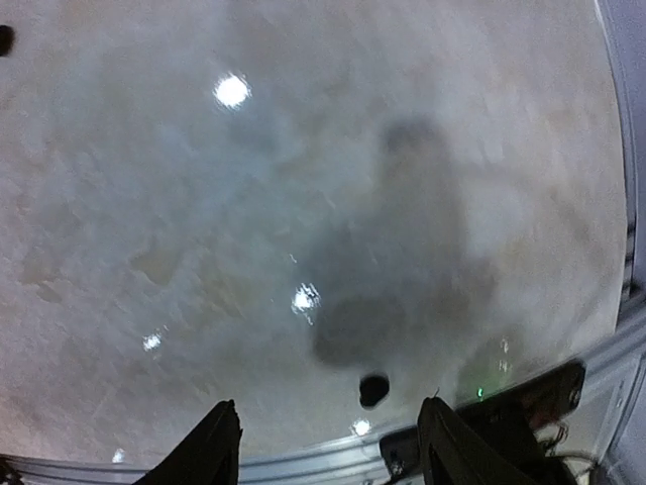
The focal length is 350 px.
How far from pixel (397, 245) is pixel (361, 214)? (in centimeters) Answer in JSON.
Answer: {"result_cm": 2.8}
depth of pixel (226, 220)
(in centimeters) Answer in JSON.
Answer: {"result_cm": 19.0}
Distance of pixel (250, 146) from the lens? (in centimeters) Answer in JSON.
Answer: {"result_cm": 17.6}
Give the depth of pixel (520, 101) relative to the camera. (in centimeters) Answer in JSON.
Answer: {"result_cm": 17.0}
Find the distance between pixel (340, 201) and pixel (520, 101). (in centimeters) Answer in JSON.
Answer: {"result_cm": 12.5}
